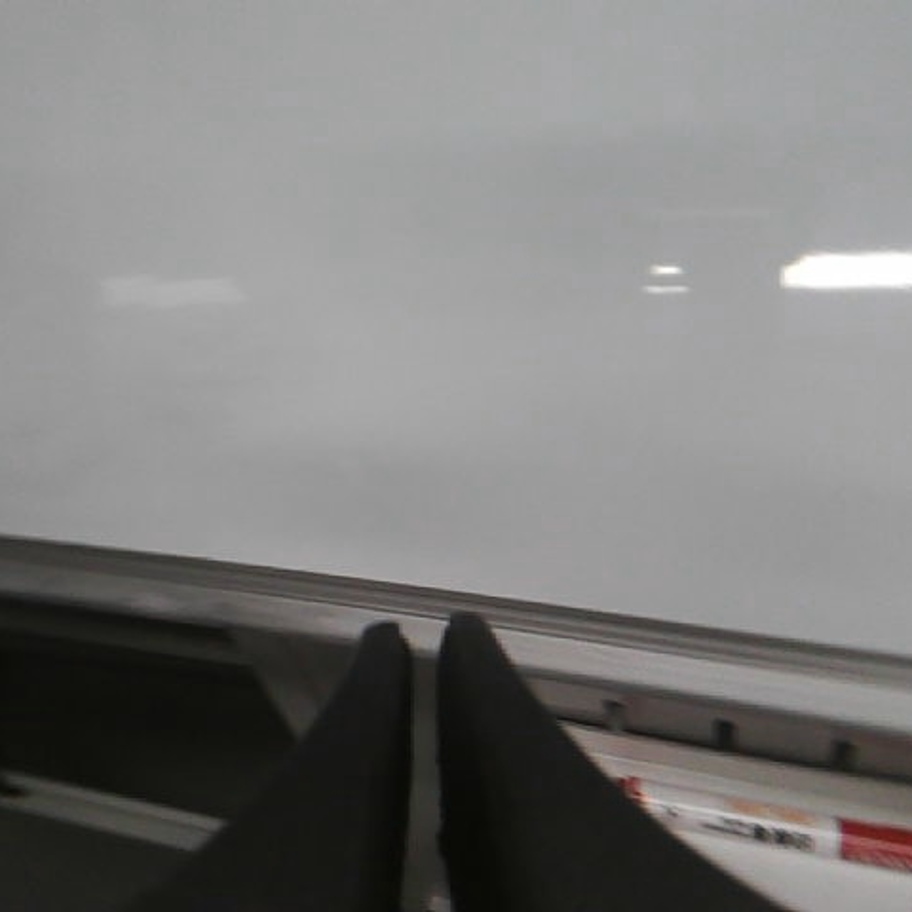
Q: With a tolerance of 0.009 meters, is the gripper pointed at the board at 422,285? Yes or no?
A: No
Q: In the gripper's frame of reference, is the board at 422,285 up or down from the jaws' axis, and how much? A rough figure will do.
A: 2 centimeters up
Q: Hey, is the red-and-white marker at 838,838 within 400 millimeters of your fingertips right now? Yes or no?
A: Yes
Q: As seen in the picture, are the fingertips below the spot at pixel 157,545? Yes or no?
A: Yes
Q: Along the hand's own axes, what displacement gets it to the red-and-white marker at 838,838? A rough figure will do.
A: 16 centimeters right; 19 centimeters down; 17 centimeters forward
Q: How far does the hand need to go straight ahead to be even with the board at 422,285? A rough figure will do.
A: 14 centimeters
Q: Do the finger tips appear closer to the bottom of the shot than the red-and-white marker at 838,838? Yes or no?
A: No
